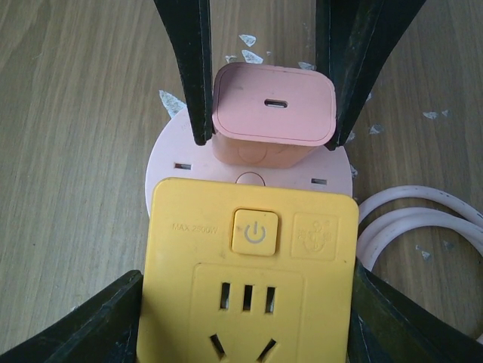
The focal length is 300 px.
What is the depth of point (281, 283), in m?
0.08
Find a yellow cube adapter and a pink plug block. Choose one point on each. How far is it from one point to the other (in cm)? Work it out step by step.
Yellow cube adapter: pixel (249, 272), depth ≈ 8.2 cm
Pink plug block: pixel (274, 113), depth ≈ 9.8 cm
Gap in the image plane ≈ 4.9 cm
Depth gap = 9.8 - 8.2 = 1.6 cm
Straight-line distance = √(gap in the image plane² + depth gap²) = √(4.9² + 1.6²) = 5.2 cm
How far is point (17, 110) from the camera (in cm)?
19.9
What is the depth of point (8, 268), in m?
0.17
